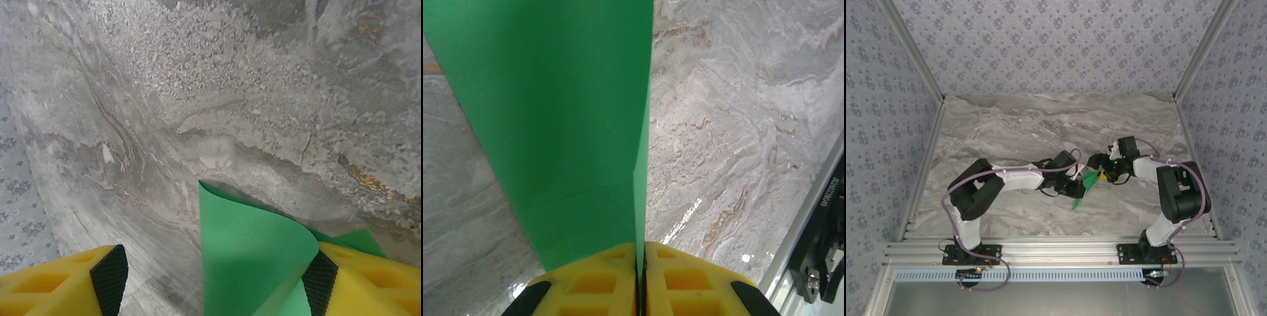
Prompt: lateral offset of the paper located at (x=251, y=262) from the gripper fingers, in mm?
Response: right 18mm

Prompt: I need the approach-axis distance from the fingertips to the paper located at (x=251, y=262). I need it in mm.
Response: 18mm

